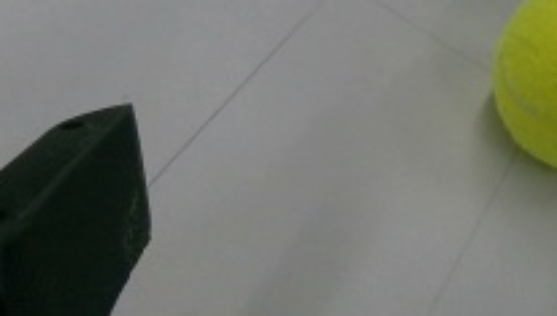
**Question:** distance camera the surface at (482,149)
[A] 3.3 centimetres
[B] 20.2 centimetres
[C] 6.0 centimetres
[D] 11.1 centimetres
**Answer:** [B]

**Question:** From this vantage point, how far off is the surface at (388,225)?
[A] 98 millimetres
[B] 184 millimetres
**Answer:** [B]

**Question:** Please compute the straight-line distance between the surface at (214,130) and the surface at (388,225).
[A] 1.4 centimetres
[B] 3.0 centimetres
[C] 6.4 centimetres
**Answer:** [C]

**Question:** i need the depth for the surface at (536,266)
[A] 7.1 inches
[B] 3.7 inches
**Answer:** [A]

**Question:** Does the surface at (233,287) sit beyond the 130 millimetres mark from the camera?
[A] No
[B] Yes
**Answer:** [B]

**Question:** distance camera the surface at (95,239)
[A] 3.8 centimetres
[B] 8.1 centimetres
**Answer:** [B]

